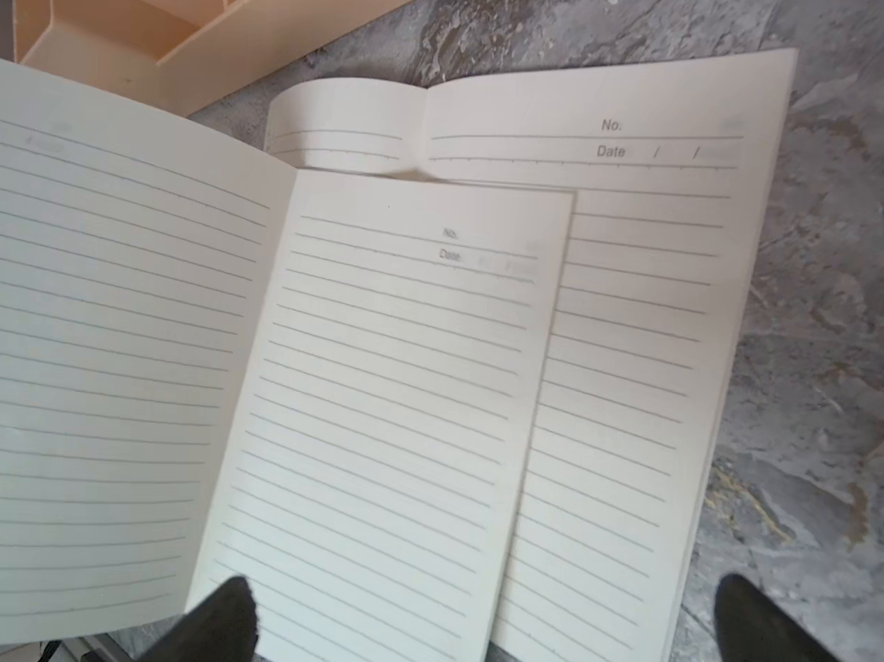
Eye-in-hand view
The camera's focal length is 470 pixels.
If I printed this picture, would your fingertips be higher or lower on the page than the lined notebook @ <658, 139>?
Lower.
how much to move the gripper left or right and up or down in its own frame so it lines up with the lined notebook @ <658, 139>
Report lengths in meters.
Right 0.055 meters and up 0.072 meters.
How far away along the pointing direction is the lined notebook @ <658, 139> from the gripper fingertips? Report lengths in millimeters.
104 millimeters.
